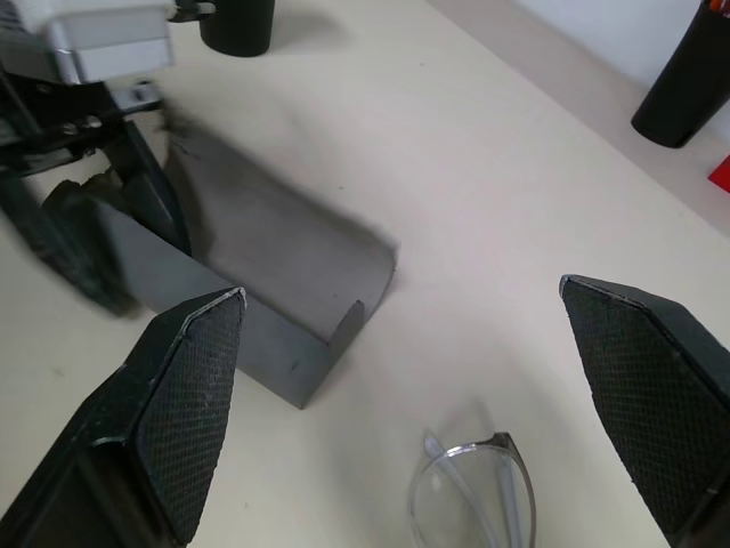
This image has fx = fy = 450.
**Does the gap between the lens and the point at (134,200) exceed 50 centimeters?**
No.

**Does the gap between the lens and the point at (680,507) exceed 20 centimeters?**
No.

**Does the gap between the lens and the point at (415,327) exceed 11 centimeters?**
Yes.

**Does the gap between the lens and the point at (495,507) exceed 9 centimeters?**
Yes.

